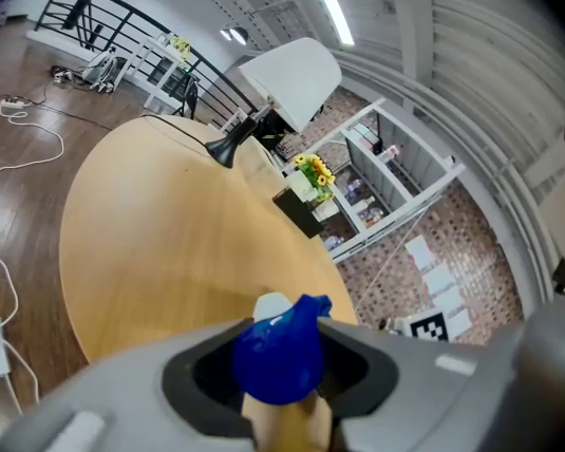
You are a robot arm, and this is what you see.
Operator: Distance of point x=268, y=210 from the lens?
A) 80.6 cm
B) 137.7 cm
C) 47.2 cm
D) 235.3 cm
Robot: C
Operator: Verify: point x=264, y=274 has smaller depth from the camera than point x=152, y=279.
A) Yes
B) No
Robot: B
Operator: From where this photo was taken, how far away is point x=244, y=268?
A) 22.8 cm
B) 14.2 cm
Robot: A
Operator: Depth of point x=237, y=257 from the viewer?
A) 23.0 cm
B) 39.4 cm
Robot: A
Operator: Tell me the distance from the viewpoint to point x=177, y=288.
A) 12.6 cm
B) 7.1 cm
Robot: A
Operator: What's the straight distance from point x=190, y=177 over to point x=264, y=274?
A) 7.0 cm
B) 12.2 cm
C) 21.0 cm
D) 36.5 cm
Robot: C
Operator: Find out if point x=190, y=177 is farther than 40 cm from the camera
A) No
B) Yes
Robot: A
